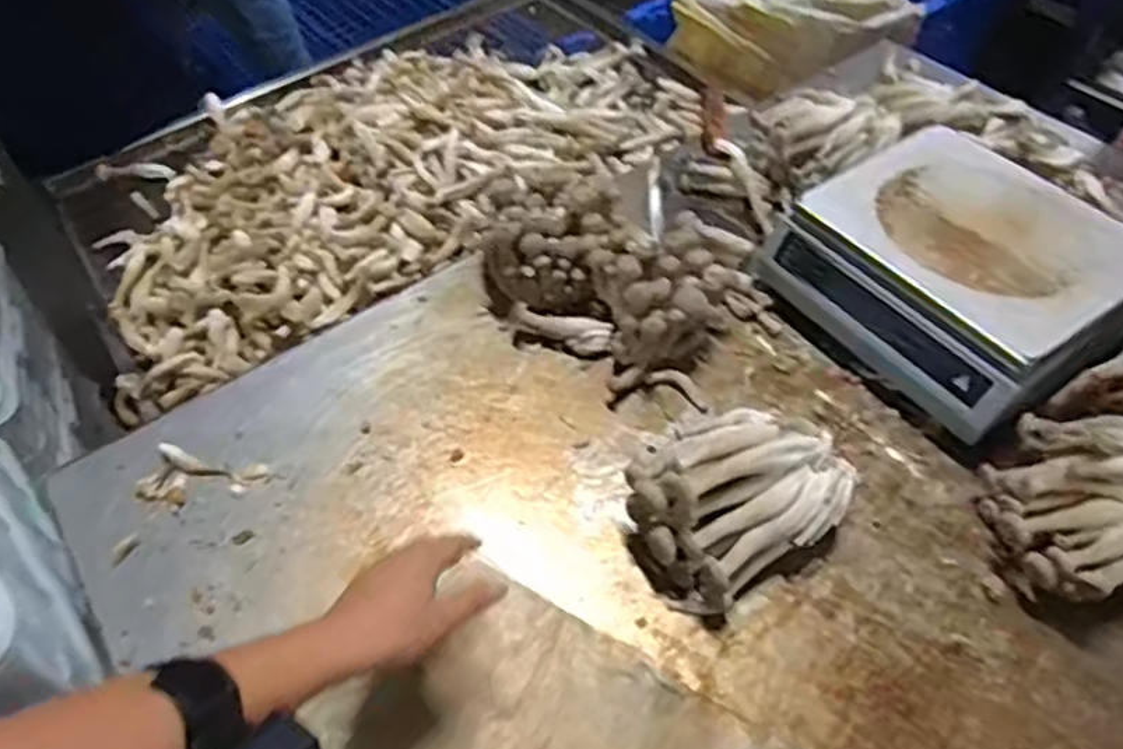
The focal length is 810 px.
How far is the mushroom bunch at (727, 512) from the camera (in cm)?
65.6
